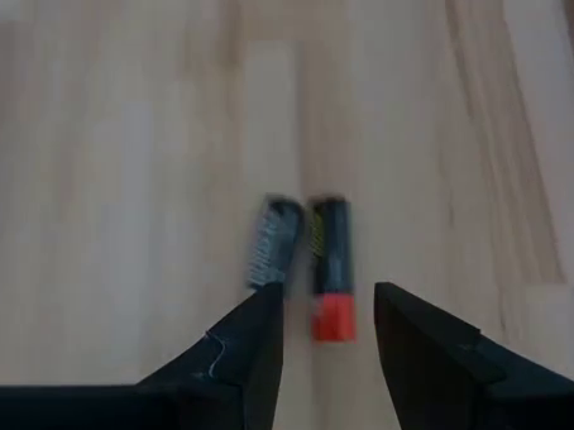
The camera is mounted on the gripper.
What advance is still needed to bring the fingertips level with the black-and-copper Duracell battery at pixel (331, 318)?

1.7 cm

